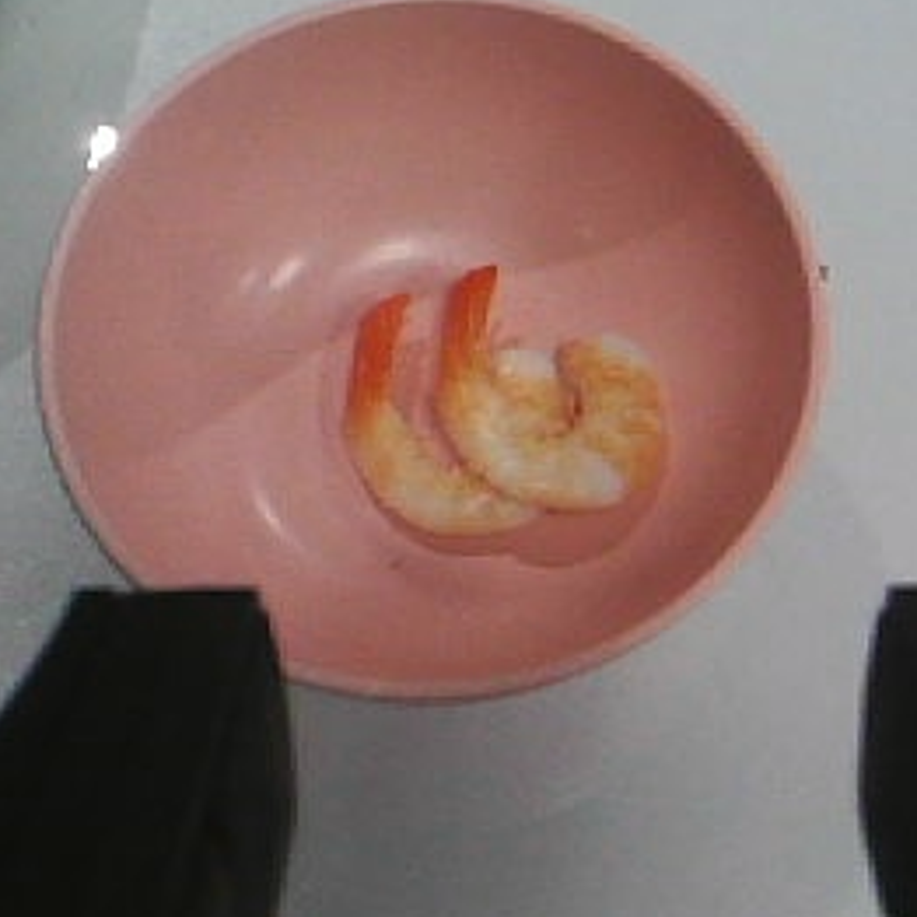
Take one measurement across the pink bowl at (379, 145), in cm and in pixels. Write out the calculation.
Actual span ~ 13.2 cm
Edges: (118, 149), (754, 531)
Span in pixels = sqrt((754 - 118)**2 + (531 - 149)**2) = 742 px
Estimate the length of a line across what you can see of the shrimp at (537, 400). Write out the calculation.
Actual span ~ 4.8 cm
Edges: (443, 349), (658, 467)
Span in pixels = sqrt((658 - 443)**2 + (467 - 349)**2) = 245 px
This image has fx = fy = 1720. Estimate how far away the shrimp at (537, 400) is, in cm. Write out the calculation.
Depth = focal length * actual span / span in pixels = 1720 * 4.8 / 245 = 33.7 cm
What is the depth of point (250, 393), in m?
0.341
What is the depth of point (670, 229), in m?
0.340
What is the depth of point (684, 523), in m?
0.317
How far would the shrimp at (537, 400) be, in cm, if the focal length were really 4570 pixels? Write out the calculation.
Depth = focal length * actual span / span in pixels = 4570 * 4.8 / 245 = 89.5 cm
